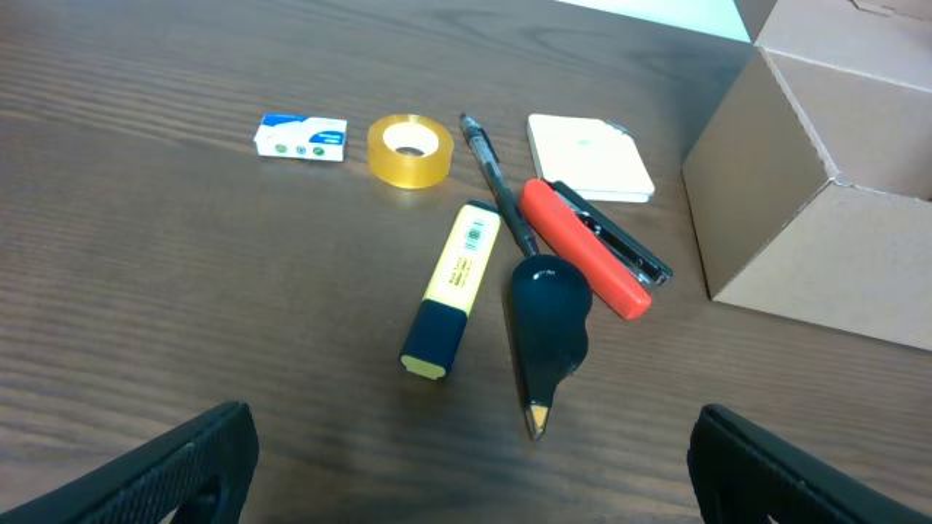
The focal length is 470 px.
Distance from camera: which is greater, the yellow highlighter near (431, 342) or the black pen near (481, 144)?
The black pen.
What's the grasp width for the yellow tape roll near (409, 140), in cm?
Approx. 5.2 centimeters.
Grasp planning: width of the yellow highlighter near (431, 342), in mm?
Approx. 24 millimeters.
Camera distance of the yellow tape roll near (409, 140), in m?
Approx. 0.311 meters.
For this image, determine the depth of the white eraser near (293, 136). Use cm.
Approx. 29.3 centimeters.
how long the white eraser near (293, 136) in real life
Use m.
Approx. 0.053 meters.
